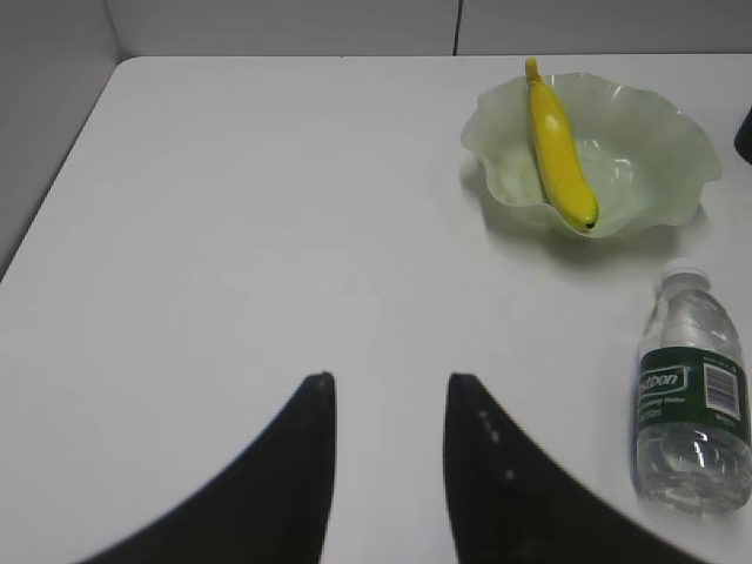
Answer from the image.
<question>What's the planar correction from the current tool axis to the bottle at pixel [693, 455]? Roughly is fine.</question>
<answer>right 17 cm, down 13 cm</answer>
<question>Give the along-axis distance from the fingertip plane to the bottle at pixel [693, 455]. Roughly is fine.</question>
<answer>approximately 16 cm</answer>
